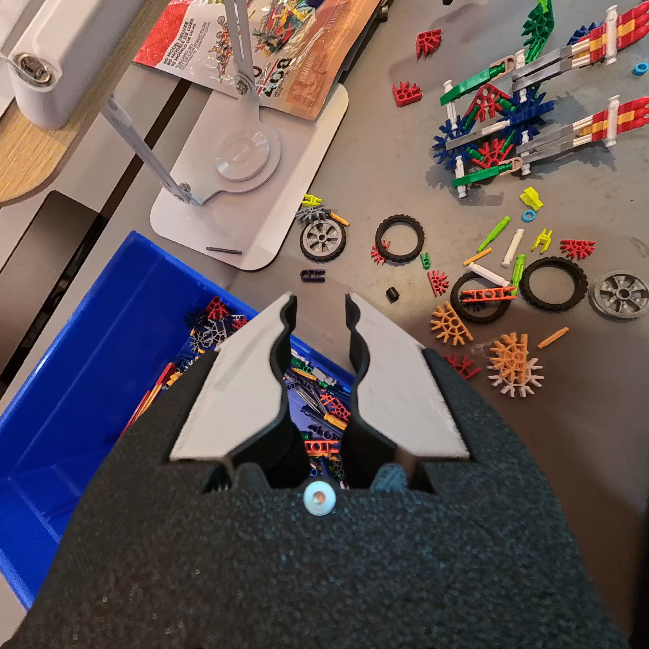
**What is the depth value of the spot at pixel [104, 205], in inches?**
approx. 13.1 inches

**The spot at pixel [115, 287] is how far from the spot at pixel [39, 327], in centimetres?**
approx. 23.8 centimetres

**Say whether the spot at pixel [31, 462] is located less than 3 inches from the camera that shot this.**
no

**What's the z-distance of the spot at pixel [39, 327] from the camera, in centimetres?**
approx. 32.7 centimetres

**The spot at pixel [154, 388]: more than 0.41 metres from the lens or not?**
no

